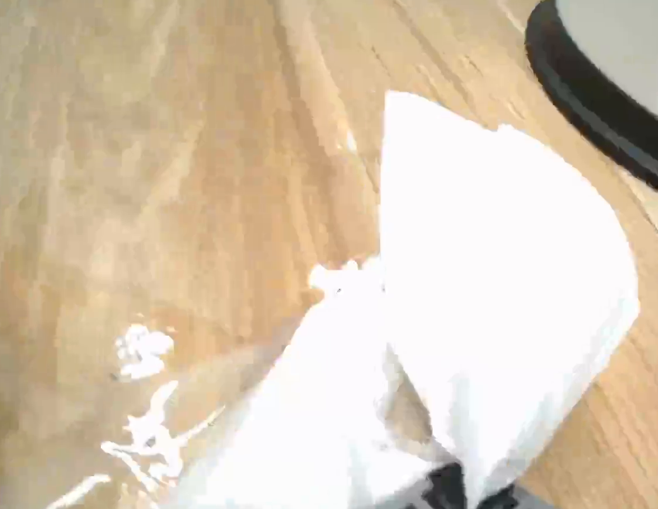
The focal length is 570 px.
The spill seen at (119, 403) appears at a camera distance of 0.122 meters.
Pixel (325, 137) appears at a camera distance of 0.182 meters.
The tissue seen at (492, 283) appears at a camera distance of 0.123 meters.
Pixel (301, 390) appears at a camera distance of 0.124 meters.
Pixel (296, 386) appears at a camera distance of 0.125 meters.
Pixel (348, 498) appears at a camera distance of 0.108 meters.
